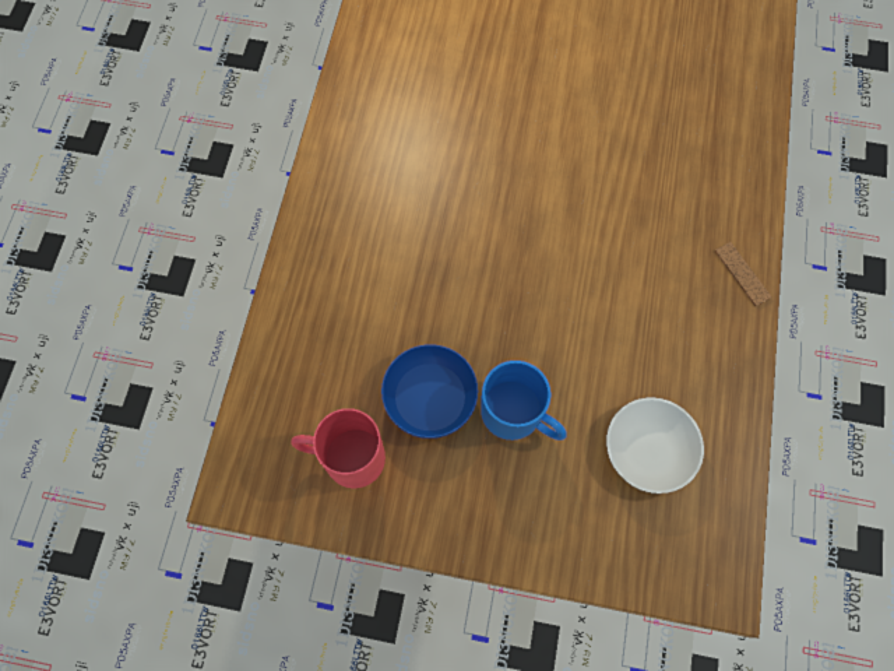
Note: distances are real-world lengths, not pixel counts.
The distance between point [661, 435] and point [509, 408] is 19.4 cm.
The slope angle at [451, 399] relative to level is 0 degrees.
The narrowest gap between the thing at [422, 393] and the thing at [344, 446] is 2.4 cm.
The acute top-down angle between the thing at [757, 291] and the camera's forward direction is 30 degrees.
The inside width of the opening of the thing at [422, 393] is 11.7 cm.
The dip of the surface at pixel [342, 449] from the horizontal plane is 0 degrees.
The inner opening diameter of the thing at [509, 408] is 7.5 cm.
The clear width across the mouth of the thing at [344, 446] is 7.2 cm.
